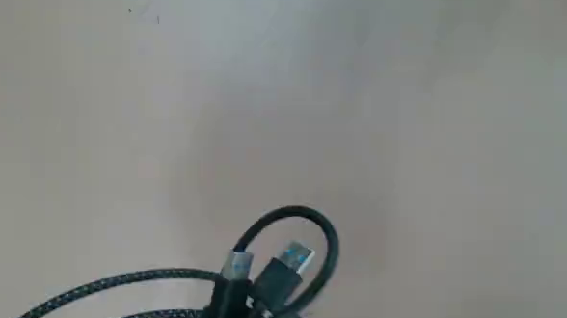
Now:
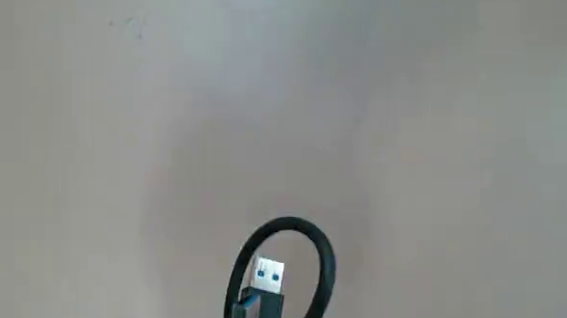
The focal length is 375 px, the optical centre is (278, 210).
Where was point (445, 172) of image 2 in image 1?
[459, 147]
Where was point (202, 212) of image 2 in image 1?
[219, 191]
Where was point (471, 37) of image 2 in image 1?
[485, 7]
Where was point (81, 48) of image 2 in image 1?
[102, 35]
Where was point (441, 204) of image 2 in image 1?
[456, 179]
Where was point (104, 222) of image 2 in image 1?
[128, 202]
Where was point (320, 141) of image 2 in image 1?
[333, 118]
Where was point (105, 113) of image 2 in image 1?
[126, 97]
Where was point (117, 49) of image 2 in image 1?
[135, 35]
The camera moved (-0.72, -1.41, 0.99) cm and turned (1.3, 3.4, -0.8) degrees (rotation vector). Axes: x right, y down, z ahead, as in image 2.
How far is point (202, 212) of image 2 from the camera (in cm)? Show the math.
Same point in image 1: (219, 191)
Lens distortion: small
Without the rotation = (219, 191) rotated by (-1.3, -3.4, 0.8) degrees = (196, 198)
Disparity in y = 198 - 212 = -14 px
Pixels from centre = 198 - 210 = -12 px
Depth = (focal length * move down - pixels from centre * move ahead) / disparity = (375 * (-1.41) - (-12) * 0.99) / (-14) = (-528.75 - (-11.88)) / (-14) = -516.87 / (-14) = 36.9 cm
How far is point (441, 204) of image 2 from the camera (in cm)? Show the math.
Same point in image 1: (456, 179)
Lens distortion: small
Without the rotation = (456, 179) rotated by (-1.3, -3.4, 0.8) degrees = (430, 191)
Disparity in y = 191 - 204 = -13 px
Pixels from centre = 191 - 210 = -19 px
Depth = (focal length * move down - pixels from centre * move ahead) / disparity = (375 * (-1.41) - (-19) * 0.99) / (-13) = (-528.75 - (-18.81)) / (-13) = -509.94 / (-13) = 39.2 cm
